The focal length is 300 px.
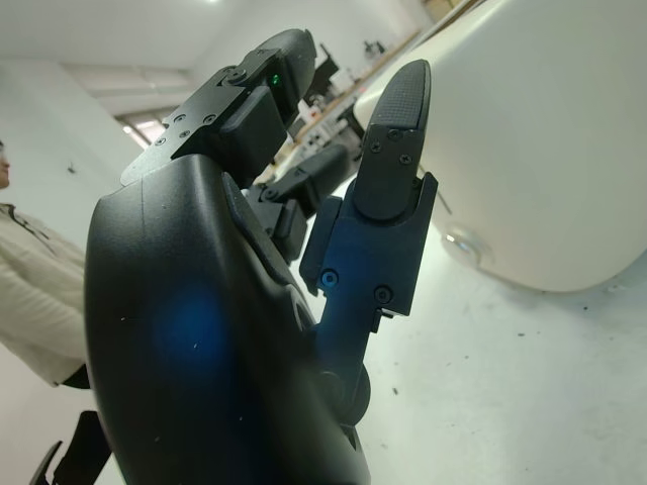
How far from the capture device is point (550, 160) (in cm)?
14.4

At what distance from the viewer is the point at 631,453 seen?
0.12 metres

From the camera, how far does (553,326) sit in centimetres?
18.5

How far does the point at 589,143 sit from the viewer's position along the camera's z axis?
0.14 meters

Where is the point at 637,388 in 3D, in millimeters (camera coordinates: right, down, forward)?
(153, 73, 136)

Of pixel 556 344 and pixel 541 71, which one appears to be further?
pixel 556 344

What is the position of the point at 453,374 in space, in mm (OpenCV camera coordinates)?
(95, 97, 207)

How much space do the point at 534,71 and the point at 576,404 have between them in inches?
6.39

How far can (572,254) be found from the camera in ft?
0.55

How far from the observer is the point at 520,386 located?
17.3 centimetres

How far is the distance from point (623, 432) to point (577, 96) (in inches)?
5.97

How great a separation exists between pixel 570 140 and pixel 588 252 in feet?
0.23

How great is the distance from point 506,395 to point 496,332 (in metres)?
0.04

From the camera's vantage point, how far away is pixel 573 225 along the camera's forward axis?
0.522 ft

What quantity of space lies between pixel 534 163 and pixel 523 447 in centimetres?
14.4

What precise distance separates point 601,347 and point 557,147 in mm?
112

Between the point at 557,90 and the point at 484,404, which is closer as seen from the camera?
the point at 557,90

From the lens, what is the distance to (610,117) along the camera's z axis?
131mm

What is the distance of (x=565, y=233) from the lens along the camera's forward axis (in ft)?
0.54

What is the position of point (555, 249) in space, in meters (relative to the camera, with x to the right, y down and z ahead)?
(0.137, 0.008, 0.171)
